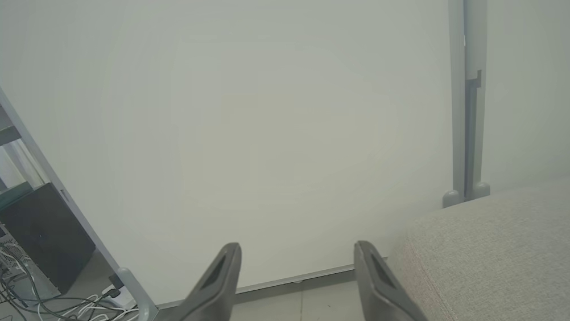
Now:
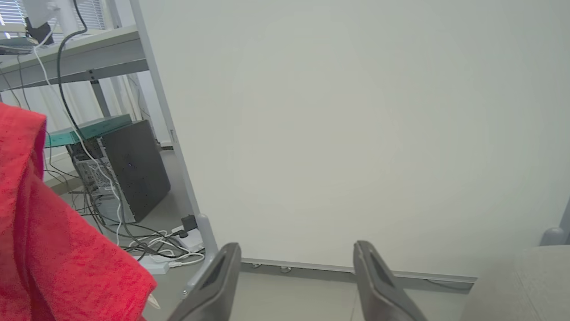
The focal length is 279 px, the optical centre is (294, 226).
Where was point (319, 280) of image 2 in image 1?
[265, 300]
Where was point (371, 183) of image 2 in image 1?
[280, 193]
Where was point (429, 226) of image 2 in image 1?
[346, 219]
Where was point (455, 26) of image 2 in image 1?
[307, 34]
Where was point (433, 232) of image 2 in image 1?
[350, 224]
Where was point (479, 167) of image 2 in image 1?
[369, 155]
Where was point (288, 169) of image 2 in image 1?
[196, 200]
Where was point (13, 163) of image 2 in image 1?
out of view
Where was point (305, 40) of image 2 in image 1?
[172, 72]
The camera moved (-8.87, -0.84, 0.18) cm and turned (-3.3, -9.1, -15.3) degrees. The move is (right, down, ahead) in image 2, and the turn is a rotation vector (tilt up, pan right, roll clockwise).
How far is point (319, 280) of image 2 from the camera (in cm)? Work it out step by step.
Match in image 1: (265, 300)
Lens distortion: small
Corrected for the turn = (265, 300) rotated by (3.3, 9.1, 15.3) degrees = (293, 278)
Shift in x = 293 - 319 = -26 px
Pixels from centre = 293 - 294 = -1 px
Depth = (focal length * move right - pixels from centre * move ahead) / shift = (279 * (-8.87) - (-1) * 0.18) / (-26) = (-2474.73 - (-0.18)) / (-26) = -2474.55 / (-26) = 95.2 cm
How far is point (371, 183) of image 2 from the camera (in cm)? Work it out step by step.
Match in image 1: (280, 193)
Lens distortion: small
Corrected for the turn = (280, 193) rotated by (3.3, 9.1, 15.3) degrees = (336, 180)
Shift in x = 336 - 371 = -35 px
Pixels from centre = 336 - 294 = 42 px
Depth = (focal length * move right - pixels from centre * move ahead) / shift = (279 * (-8.87) - 42 * 0.18) / (-35) = (-2474.73 - 7.56) / (-35) = -2482.29 / (-35) = 70.9 cm
